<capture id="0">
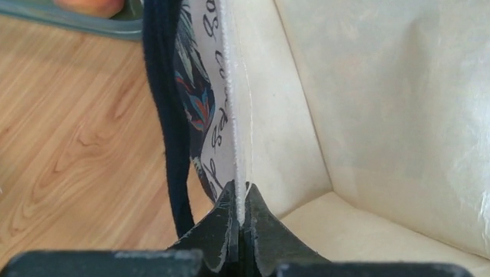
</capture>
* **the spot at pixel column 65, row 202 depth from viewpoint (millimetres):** 350
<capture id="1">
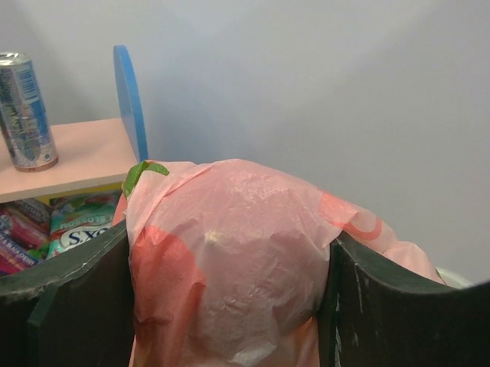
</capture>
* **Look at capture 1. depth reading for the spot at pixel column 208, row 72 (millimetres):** 571
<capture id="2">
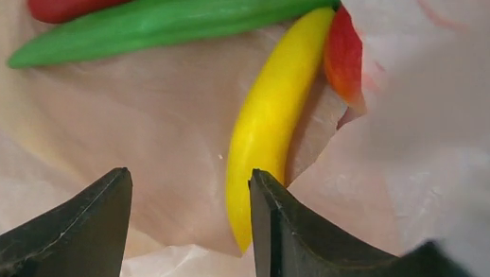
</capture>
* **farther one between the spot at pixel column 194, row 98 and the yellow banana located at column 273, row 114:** spot at pixel column 194, row 98
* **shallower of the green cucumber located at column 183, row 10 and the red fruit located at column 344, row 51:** red fruit
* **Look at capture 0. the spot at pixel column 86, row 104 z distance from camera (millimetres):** 368
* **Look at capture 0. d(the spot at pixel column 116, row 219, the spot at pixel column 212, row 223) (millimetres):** 297
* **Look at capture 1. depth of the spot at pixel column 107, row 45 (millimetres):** 582
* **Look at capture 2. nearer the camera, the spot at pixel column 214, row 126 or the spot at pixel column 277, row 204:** spot at pixel column 277, row 204
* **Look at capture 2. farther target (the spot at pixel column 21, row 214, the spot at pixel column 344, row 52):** spot at pixel column 344, row 52
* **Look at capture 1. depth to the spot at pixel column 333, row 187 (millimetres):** 635
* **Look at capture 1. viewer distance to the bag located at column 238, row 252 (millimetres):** 94
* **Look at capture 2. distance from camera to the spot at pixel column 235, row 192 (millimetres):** 230
